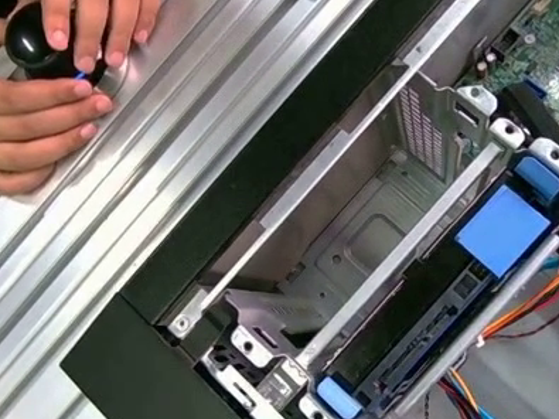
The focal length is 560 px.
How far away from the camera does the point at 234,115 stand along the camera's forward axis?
0.399m

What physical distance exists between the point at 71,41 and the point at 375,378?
1.018ft

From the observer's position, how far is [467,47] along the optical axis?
31.3cm

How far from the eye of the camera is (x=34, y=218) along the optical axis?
1.397ft

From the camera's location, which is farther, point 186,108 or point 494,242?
point 186,108

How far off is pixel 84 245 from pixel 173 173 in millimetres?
83

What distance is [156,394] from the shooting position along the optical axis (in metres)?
0.196

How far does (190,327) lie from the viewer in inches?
7.93

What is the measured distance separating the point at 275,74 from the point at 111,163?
0.134 metres

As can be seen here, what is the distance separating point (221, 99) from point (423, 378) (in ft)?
0.871

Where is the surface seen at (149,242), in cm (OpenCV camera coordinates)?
(-8.9, 2.4, 39.9)

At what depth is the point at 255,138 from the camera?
20.1 centimetres

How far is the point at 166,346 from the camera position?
197 mm

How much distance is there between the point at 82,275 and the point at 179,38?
182 millimetres

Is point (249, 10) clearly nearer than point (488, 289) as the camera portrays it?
No

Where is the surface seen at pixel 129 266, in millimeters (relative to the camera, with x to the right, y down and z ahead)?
(-103, 40, 400)

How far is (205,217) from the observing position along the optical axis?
20.0 cm

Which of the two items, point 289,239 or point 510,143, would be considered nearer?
point 510,143

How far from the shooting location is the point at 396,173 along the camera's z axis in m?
0.354

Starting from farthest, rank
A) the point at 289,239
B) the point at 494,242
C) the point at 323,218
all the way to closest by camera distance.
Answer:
1. the point at 323,218
2. the point at 289,239
3. the point at 494,242

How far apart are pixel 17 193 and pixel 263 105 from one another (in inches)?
7.40

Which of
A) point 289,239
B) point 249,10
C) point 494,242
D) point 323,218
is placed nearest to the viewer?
point 494,242

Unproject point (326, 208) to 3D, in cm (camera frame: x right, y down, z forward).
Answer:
(2.7, 0.0, 32.4)
